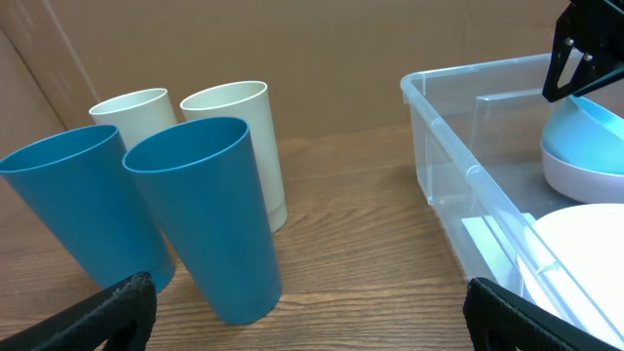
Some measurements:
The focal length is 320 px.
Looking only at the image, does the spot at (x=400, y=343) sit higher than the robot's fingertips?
No.
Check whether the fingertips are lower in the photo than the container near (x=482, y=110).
Yes.
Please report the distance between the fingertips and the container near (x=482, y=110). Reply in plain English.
The fingertips are 378 mm from the container near (x=482, y=110).
